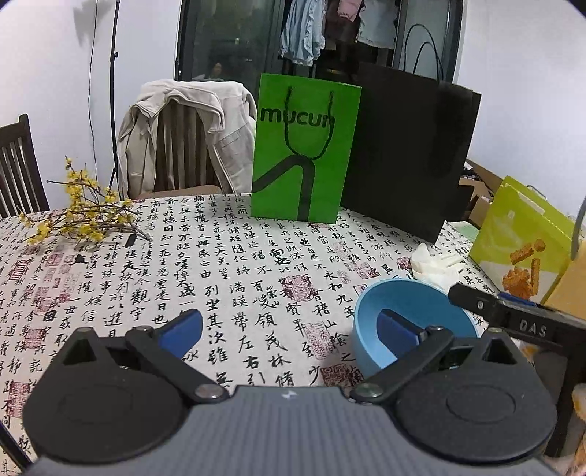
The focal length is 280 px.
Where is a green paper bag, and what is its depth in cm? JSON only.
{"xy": [306, 123], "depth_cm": 44.7}
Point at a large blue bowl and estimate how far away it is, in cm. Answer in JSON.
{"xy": [420, 303], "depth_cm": 31.8}
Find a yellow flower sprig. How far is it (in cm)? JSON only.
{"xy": [96, 212], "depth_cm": 42.5}
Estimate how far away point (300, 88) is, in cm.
41.4
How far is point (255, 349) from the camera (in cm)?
29.8
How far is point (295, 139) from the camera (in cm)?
46.3
